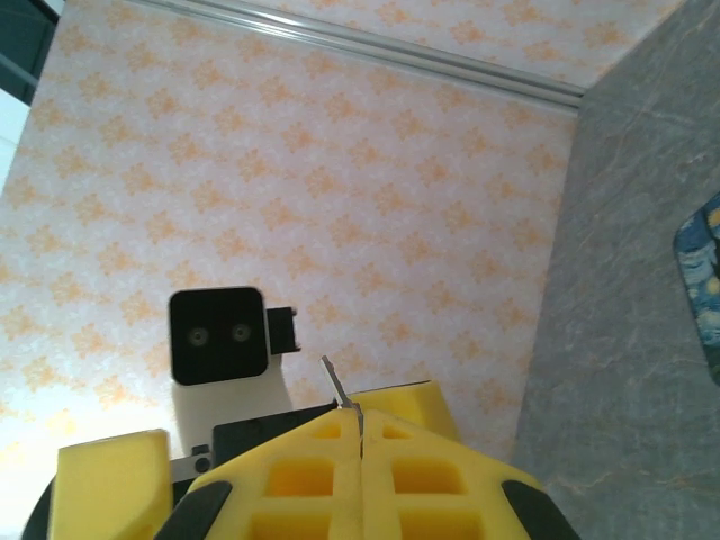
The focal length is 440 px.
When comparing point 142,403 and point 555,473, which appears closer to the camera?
point 555,473

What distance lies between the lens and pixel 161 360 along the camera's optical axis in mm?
717

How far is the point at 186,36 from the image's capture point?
2.567 ft

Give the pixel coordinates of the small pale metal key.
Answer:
(335,385)

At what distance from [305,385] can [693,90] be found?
643 millimetres

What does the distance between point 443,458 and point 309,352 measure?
67.6 cm

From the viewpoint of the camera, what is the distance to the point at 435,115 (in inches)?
30.84

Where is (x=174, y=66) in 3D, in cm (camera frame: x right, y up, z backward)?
(-33.7, 35.5, -77.6)

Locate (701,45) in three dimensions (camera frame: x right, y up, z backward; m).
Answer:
(0.358, 0.235, -0.465)

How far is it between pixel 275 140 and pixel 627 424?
0.656 meters

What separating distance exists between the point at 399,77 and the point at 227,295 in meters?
0.700

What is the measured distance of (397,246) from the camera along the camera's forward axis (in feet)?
2.479

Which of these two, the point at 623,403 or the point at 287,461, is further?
the point at 623,403

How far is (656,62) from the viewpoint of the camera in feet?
1.773

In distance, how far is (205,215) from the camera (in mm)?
747

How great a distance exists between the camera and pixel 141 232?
2.423ft

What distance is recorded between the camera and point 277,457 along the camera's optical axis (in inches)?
2.81

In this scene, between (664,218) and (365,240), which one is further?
(365,240)
